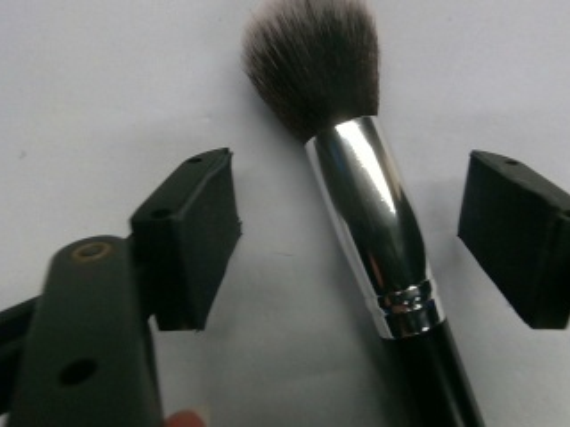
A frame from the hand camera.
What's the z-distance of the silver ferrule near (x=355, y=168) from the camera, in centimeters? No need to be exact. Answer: Maybe 9 centimeters.
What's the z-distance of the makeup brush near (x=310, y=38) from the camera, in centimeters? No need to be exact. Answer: Maybe 8 centimeters.
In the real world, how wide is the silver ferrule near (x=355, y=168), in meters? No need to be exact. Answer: I'd estimate 0.02 meters.
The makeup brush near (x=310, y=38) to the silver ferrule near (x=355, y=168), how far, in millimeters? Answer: About 30 millimeters apart.
